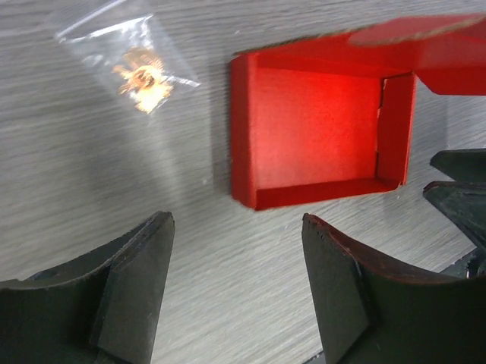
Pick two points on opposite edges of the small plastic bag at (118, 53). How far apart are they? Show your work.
Physical size ≈ 4.0 cm
Endpoints: (92, 71), (159, 26)
Size in the image = √((159 - 92)² + (71 - 26)²) = 81 px
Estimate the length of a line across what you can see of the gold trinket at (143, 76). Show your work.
Physical size ≈ 2.2 cm
Endpoints: (131, 90), (161, 59)
Size in the image = √((161 - 131)² + (90 - 59)²) = 43 px
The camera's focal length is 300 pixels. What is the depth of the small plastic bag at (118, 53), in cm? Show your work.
Distance = focal length · physical size / size in the image = 300 · 4.0 / 81 = 14.8 cm
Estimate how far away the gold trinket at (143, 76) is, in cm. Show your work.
Distance = focal length · physical size / size in the image = 300 · 2.2 / 43 = 15.3 cm
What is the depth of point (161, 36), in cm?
14.8
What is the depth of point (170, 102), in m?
0.16
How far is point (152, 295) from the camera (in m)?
0.11
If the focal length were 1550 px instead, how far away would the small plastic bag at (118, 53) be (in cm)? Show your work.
Distance = focal length · physical size / size in the image = 1550 · 4.0 / 81 = 76.5 cm
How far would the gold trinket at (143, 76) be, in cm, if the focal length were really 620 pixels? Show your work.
Distance = focal length · physical size / size in the image = 620 · 2.2 / 43 = 31.7 cm
